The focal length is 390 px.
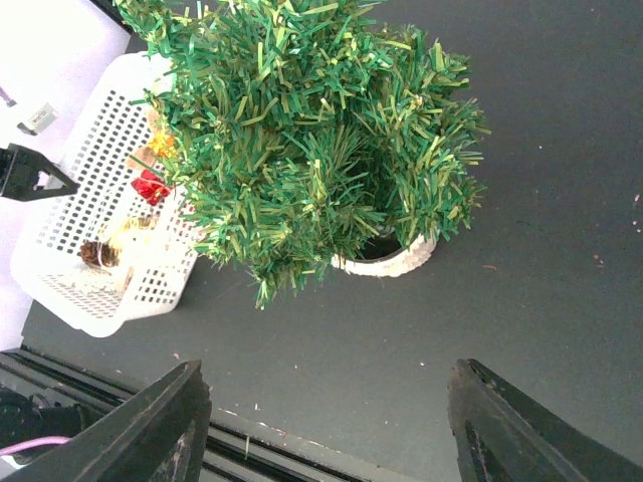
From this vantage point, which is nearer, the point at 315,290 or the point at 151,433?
the point at 151,433

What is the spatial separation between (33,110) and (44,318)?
359 millimetres

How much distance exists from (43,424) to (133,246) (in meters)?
0.242

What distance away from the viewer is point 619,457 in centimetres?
5.3

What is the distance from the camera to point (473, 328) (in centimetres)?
33.9

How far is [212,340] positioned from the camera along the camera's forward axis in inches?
18.61

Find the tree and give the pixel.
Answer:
(302, 151)

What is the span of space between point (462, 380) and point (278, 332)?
360 millimetres

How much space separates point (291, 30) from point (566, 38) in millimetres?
349

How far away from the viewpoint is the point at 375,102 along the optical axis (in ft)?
0.646

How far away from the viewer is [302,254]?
0.734ft

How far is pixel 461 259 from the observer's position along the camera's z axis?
36.2 centimetres

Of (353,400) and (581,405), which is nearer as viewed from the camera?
(581,405)

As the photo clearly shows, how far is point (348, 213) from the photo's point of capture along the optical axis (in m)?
0.210

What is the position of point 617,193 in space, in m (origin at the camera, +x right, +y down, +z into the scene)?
(0.245, -0.040, 0.317)

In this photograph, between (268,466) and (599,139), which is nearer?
(599,139)

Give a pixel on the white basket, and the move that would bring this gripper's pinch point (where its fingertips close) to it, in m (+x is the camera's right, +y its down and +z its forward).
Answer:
(70, 302), offset (-0.303, 0.040, 0.379)

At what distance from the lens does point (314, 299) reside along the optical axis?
423mm

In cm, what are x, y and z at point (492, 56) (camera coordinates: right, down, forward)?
(18.3, -19.4, 40.7)
